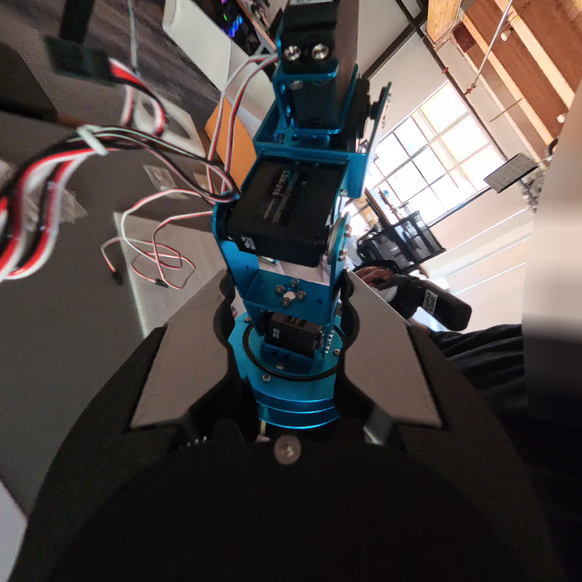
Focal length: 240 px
Camera-to-spot at pixel (55, 174) range?
95 mm
How far into the scene is the spot at pixel (528, 195), counting from the camera?
4436 mm
Estimate how far from the lens the spot at pixel (230, 252) is.
113 mm
Please compare the spot at pixel (551, 490) and the spot at pixel (190, 43) and say which is nearer to the camera.
the spot at pixel (551, 490)
Quick one: depth of the spot at pixel (483, 219)?
4819 mm
